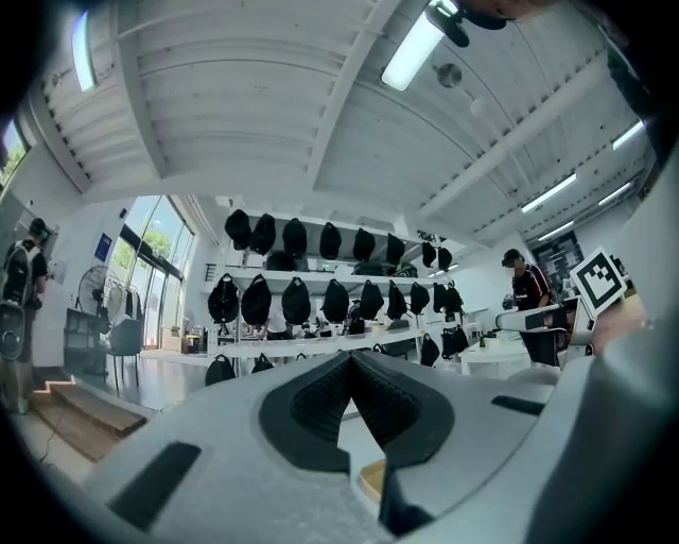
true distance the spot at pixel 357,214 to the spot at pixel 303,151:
102 cm
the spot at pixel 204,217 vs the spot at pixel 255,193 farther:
the spot at pixel 204,217
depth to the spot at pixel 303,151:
146 cm
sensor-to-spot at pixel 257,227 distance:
84 cm
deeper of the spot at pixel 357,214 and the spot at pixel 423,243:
the spot at pixel 357,214
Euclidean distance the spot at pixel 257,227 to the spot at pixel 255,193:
110 cm
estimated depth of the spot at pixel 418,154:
154 cm
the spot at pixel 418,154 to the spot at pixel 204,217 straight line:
633 cm
